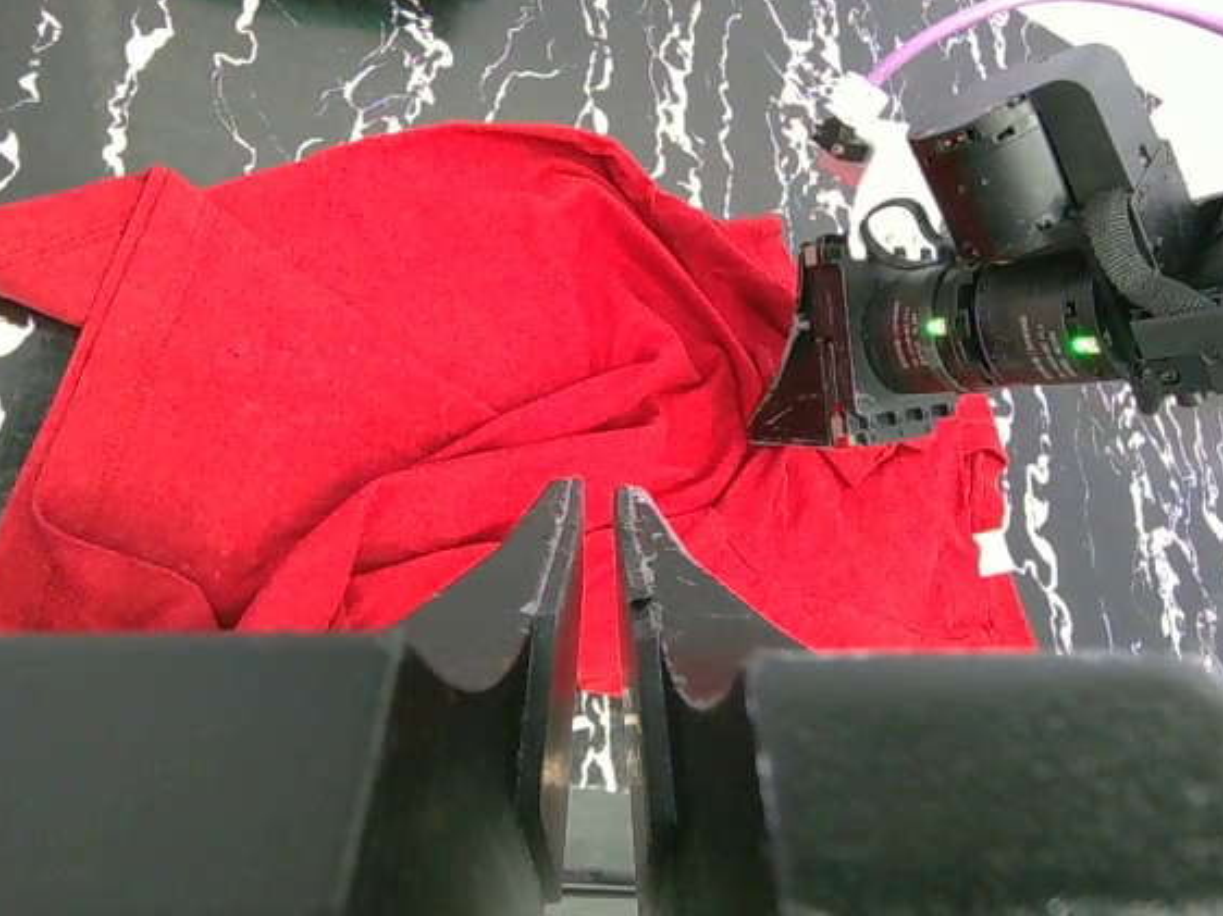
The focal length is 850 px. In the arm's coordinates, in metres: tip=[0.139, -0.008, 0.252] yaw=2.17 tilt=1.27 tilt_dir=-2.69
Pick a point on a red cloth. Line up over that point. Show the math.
Red cloth: at (349, 351)
Going straight down, the gripper lands at: (599, 511)
Offset right in the picture: about -0.014 m
Offset up in the picture: about 0.125 m
Picture right, in the arm's axes = (cos(yaw), sin(yaw)) = (cos(2.17), sin(2.17)) = (-0.564, 0.826)
Picture up, in the arm's axes = (-sin(yaw), cos(yaw)) = (-0.826, -0.564)
Move = offset right * picture right + offset up * picture up = -0.014 * (-0.564, 0.826) + 0.125 * (-0.826, -0.564) = (-0.095, -0.082) m
New position = tip + move = (0.139, -0.008) + (-0.095, -0.082) = (0.044, -0.090) m
Distance to move = sqrt((-0.095)^2 + (-0.082)^2) = 0.125 m
Lined up before the move (within 0.02 m)? 0.125 >= 0.02, so no
